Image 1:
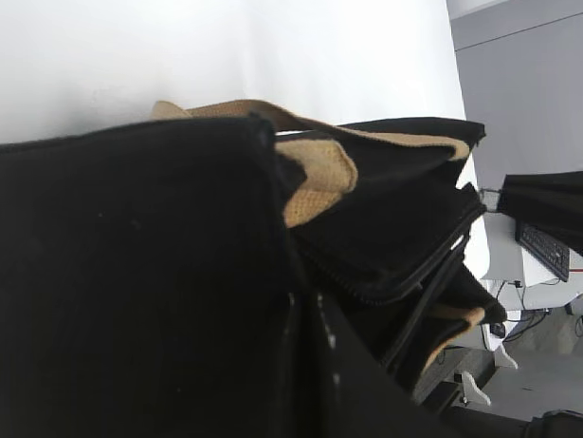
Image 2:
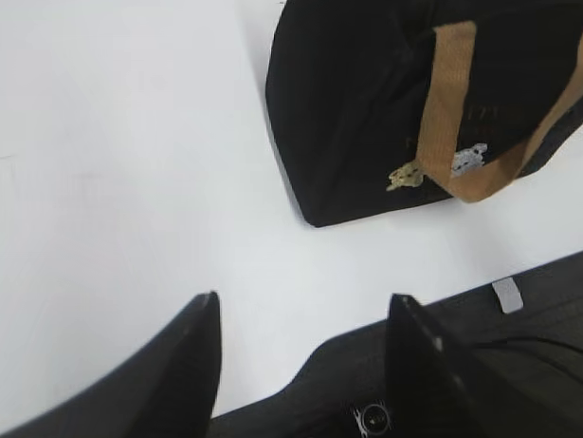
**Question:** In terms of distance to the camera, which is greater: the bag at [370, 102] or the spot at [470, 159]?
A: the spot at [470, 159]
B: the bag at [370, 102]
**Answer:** A

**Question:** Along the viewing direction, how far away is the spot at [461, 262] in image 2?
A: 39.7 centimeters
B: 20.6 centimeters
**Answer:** A

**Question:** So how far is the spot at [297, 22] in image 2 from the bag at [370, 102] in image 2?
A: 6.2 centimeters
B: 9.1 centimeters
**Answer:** B

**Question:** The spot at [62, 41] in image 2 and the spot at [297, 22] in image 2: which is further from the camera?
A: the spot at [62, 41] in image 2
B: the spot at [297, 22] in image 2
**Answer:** A

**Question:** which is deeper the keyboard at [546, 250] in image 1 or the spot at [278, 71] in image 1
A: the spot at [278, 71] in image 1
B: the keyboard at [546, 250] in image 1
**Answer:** B

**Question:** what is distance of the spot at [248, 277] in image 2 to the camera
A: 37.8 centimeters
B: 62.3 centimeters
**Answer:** A

